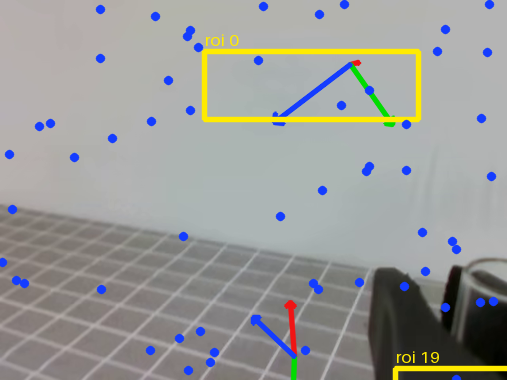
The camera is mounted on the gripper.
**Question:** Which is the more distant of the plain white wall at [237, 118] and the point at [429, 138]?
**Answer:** plain white wall at [237, 118]

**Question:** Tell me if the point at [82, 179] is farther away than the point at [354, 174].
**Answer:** yes

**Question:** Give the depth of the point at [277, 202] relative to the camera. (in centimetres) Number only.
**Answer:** 60.7

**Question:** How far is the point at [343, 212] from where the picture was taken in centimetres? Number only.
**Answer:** 57.3

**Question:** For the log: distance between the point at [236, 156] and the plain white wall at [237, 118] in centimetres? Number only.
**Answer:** 4.9

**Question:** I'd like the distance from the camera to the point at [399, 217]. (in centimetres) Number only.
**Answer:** 54.6

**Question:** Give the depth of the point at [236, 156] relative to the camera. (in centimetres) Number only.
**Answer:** 60.8

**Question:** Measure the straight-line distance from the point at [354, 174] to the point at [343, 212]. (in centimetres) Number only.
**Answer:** 5.1

